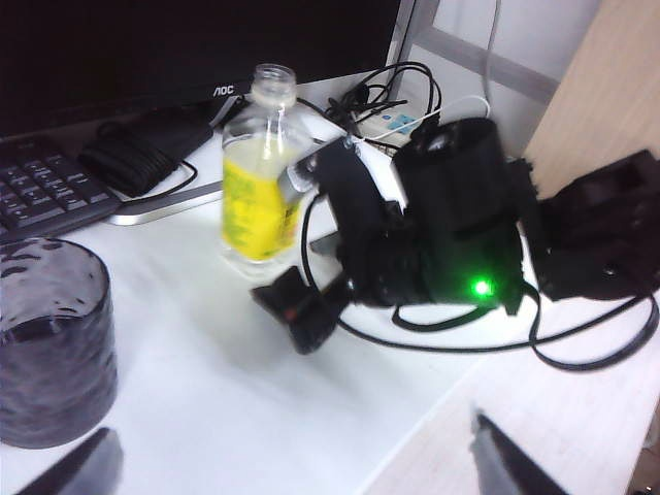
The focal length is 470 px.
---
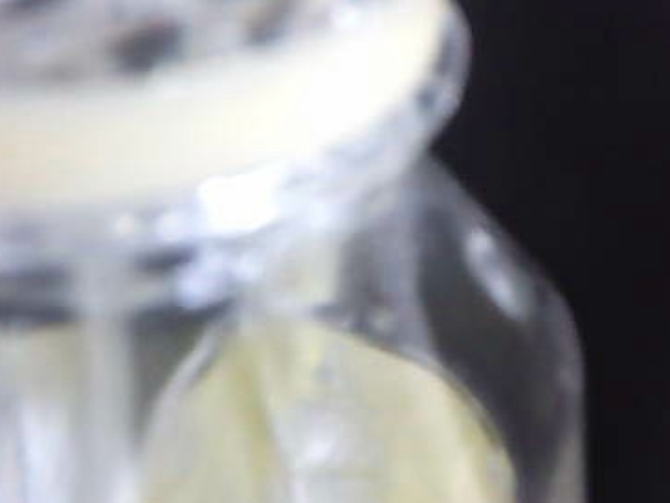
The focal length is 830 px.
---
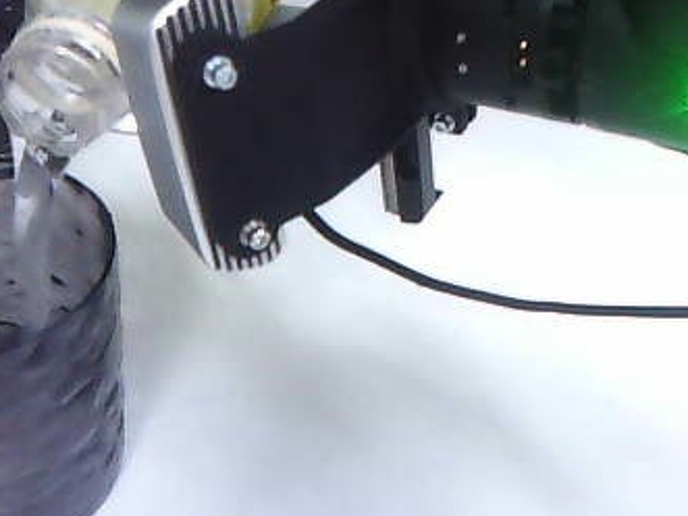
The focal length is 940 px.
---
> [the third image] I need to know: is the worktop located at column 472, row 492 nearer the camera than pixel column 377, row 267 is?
Yes
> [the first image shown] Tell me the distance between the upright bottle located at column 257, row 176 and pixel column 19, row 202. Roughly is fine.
Approx. 0.20 meters
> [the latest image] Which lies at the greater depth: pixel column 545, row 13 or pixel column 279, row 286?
Pixel column 279, row 286
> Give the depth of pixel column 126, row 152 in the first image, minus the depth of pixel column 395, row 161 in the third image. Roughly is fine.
0.16 meters
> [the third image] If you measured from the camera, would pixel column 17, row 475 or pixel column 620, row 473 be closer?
Pixel column 17, row 475
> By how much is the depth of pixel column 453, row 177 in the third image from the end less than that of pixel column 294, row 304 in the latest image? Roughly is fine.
0.14 meters
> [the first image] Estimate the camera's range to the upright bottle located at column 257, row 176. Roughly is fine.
Approx. 0.34 meters
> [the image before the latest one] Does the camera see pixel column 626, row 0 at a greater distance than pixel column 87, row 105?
No
